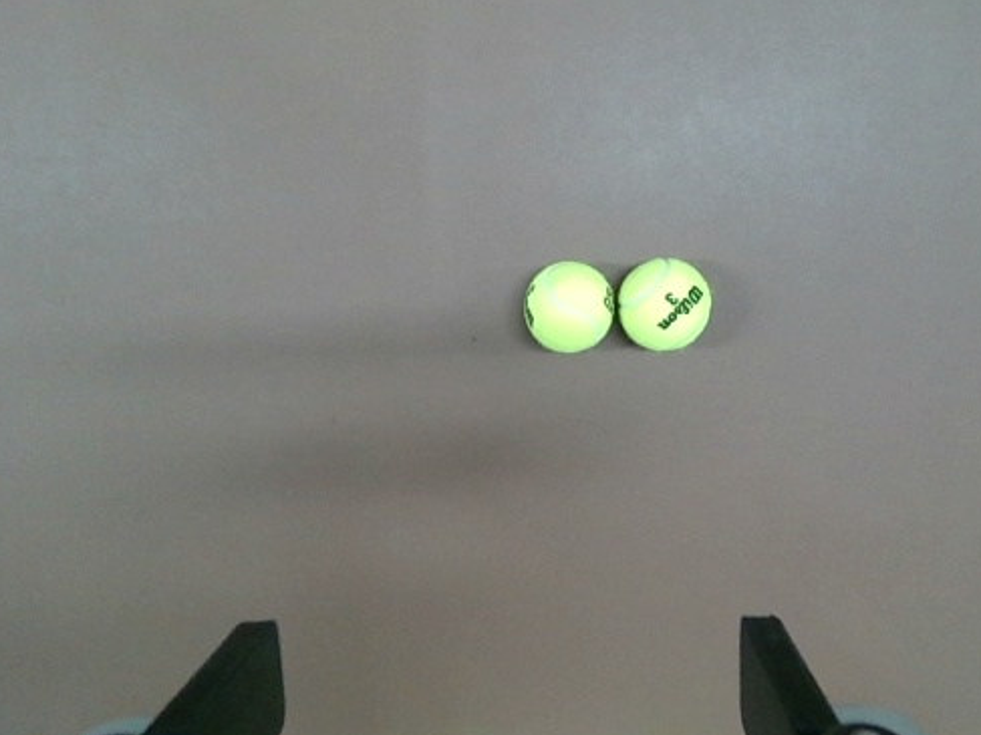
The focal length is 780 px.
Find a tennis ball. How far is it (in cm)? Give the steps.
Location: (569, 305)
Opposite edges: (569, 262), (569, 353)
Size in pixels = 353 - 262 = 91 px
Real size ≈ 6.6 cm
Distance = focal length · real size / size in pixels = 780 · 6.6 / 91 = 56.6 cm
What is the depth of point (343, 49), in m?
0.590
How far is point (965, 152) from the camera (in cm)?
58.7
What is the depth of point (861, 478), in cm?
63.6
